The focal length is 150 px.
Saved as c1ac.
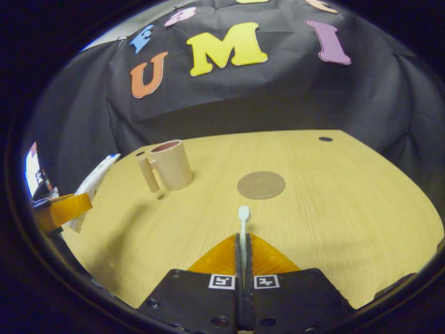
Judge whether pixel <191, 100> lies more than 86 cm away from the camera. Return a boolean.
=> False
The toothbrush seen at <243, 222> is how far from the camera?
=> 14.9 cm
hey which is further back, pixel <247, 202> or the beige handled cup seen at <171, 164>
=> The beige handled cup seen at <171, 164>
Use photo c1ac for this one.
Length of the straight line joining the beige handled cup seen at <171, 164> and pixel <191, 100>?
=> 51.3 cm
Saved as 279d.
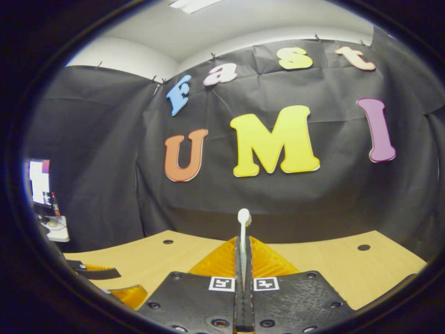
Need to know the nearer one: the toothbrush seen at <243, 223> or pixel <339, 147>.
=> The toothbrush seen at <243, 223>
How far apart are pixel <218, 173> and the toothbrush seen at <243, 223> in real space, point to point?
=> 54.1 cm
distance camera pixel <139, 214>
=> 96.8 cm
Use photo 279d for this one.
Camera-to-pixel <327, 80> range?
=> 45.4 cm
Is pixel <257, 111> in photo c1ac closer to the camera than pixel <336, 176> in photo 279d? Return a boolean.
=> False
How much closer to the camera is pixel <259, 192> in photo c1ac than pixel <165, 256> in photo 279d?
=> 24.4 cm
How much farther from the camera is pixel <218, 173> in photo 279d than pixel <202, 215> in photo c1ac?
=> 46.8 cm
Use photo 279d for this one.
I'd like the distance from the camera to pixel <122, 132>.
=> 93.4 cm
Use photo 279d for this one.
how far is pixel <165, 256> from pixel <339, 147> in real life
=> 86.3 cm
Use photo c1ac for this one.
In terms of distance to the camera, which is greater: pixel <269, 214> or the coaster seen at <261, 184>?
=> The coaster seen at <261, 184>
